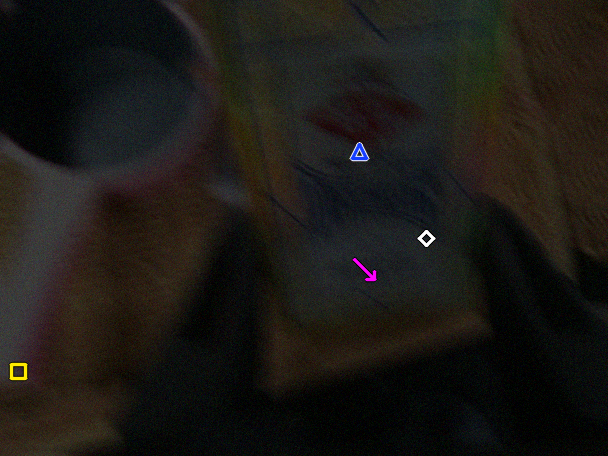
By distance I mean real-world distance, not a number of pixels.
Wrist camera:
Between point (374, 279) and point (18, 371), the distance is 10 cm.
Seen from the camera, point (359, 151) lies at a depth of 9 cm.
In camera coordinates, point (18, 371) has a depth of 12 cm.
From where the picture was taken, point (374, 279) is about 11 cm away.
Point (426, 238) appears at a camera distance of 10 cm.
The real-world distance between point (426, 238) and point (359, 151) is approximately 3 cm.
